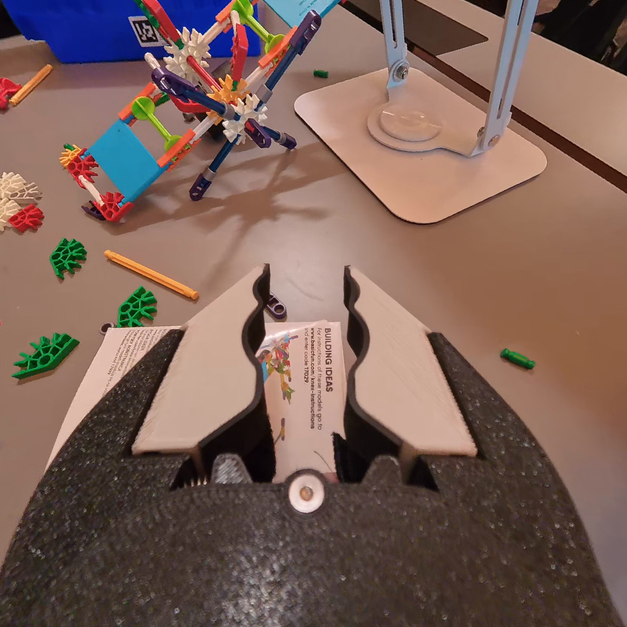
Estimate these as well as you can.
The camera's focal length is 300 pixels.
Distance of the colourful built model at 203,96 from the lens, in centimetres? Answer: 17.9 centimetres
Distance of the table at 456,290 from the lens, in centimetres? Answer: 21.6 centimetres
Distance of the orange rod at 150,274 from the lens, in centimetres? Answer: 21.8 centimetres
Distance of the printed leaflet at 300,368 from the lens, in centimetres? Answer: 17.7 centimetres
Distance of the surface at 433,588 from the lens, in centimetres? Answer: 4.3 centimetres
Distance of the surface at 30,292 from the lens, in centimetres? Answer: 21.9 centimetres
